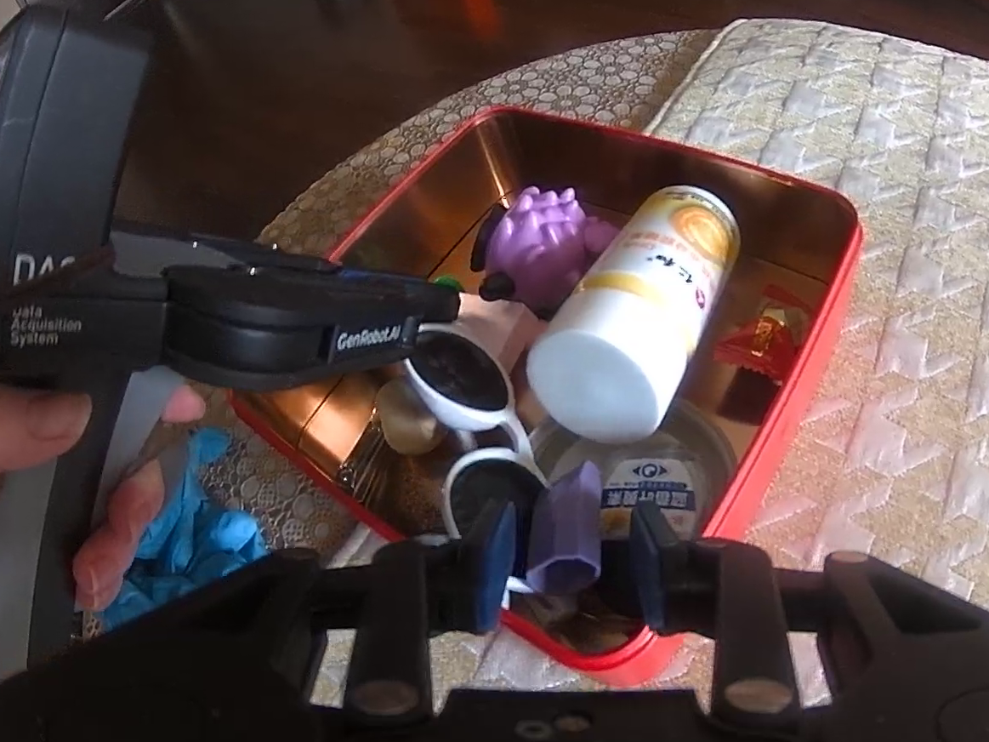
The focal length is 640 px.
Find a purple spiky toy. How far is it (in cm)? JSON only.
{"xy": [542, 237], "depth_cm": 24.2}
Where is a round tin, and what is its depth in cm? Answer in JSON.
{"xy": [656, 484], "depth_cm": 18.3}
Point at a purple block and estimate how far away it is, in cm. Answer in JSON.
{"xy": [565, 526], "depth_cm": 14.8}
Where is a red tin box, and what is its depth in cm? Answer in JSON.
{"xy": [830, 314], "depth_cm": 19.8}
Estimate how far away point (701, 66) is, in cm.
36.6
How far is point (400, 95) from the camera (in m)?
1.409
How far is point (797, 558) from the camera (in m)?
0.206
